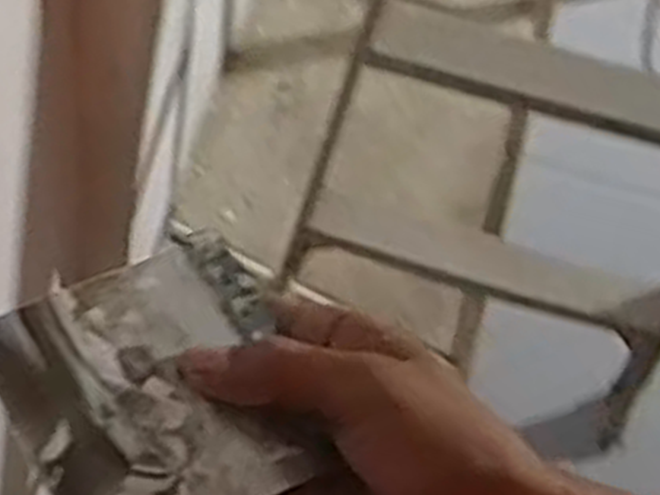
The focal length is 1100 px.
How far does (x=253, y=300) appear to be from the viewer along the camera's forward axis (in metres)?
0.40

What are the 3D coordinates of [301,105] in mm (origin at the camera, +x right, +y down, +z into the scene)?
(-53, -231, 1870)

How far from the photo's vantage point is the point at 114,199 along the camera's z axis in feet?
3.28

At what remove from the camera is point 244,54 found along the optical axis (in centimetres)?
196.8

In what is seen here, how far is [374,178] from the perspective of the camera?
1880mm

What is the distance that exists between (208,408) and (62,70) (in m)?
0.49

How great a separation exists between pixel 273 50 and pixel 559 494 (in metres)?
1.66

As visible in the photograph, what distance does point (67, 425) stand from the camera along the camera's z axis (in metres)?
0.35

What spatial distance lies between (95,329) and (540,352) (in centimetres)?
144.6

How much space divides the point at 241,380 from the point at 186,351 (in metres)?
0.02

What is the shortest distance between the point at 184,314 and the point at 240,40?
1610 mm

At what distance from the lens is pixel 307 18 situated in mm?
1997

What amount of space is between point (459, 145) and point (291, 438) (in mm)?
1497

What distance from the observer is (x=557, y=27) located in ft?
6.75

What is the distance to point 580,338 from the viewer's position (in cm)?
172.5

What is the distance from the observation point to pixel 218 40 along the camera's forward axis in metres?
1.71

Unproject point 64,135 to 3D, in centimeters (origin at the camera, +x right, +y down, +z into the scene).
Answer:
(-21.0, -9.0, 86.4)

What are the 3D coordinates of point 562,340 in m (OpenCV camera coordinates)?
(0.342, 0.144, 1.741)
